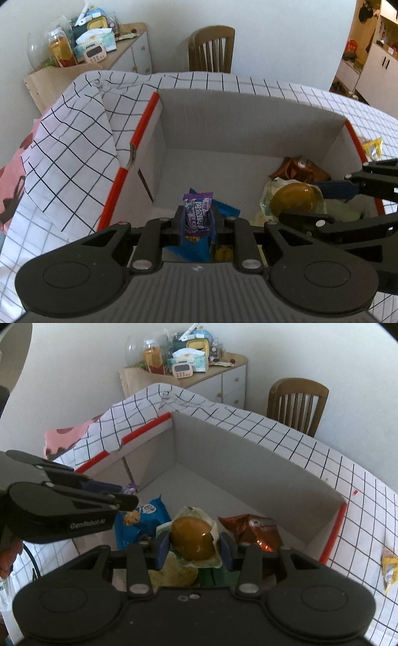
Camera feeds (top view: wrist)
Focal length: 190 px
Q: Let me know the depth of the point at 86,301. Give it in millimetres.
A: 36 millimetres.
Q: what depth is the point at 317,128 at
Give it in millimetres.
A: 231 millimetres.
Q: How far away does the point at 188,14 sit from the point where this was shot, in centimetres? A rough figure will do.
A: 75 centimetres.
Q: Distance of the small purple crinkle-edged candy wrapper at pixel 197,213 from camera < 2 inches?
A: No.
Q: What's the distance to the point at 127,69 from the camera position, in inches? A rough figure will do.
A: 25 inches.
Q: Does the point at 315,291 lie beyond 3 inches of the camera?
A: No.
